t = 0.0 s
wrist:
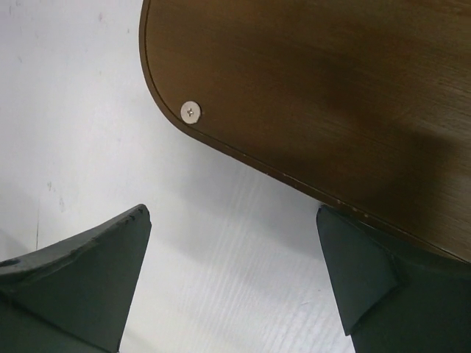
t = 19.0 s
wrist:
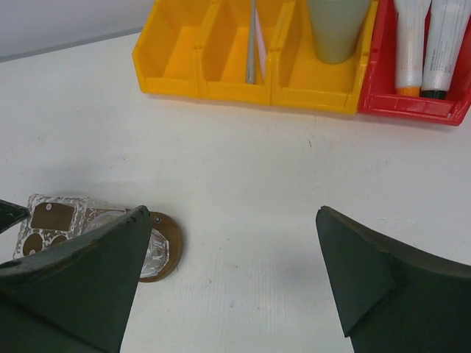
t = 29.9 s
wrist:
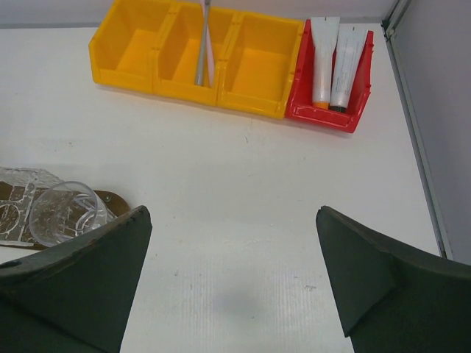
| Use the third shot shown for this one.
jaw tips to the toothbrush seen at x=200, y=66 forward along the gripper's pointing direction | 16.4 inches |
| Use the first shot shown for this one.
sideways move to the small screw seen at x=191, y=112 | 0.9 inches to the left |
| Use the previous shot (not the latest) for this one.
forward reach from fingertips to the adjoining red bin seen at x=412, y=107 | 8.5 inches |
